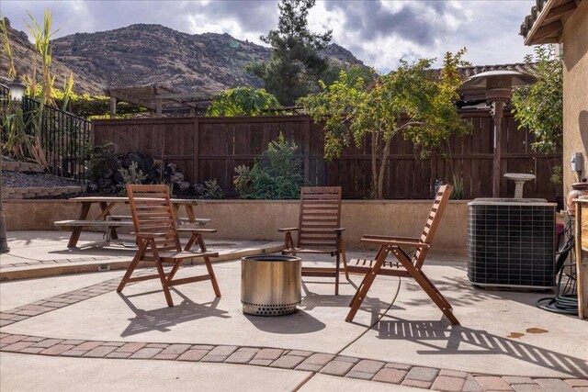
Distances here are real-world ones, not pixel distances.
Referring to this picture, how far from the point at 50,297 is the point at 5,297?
381 mm

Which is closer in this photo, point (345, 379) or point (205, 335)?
point (345, 379)

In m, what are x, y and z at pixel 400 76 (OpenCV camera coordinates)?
(1.62, -1.82, 8.67)

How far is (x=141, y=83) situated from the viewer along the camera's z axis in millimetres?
51844

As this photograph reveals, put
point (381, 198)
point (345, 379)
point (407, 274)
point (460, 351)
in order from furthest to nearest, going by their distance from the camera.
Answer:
1. point (381, 198)
2. point (407, 274)
3. point (460, 351)
4. point (345, 379)

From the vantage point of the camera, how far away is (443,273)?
681 centimetres

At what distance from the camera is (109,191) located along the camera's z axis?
11.4m

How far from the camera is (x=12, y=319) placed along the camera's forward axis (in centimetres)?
414

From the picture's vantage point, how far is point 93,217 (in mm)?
10328

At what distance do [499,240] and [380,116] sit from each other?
3.95m

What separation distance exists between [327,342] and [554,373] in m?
1.27

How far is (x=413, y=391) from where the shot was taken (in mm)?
2645

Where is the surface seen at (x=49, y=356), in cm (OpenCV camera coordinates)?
(-142, 93, 329)

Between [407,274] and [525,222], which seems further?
[525,222]

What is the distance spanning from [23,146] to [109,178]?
7.77ft

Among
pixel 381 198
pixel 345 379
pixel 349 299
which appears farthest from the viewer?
pixel 381 198

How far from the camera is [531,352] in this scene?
3316mm

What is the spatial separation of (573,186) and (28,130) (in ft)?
35.9

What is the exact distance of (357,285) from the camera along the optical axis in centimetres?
577

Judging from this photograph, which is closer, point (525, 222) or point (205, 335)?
point (205, 335)

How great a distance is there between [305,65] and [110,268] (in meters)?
22.3

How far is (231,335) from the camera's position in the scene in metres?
3.66

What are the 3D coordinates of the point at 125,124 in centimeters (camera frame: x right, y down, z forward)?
(-356, -152, 1200)
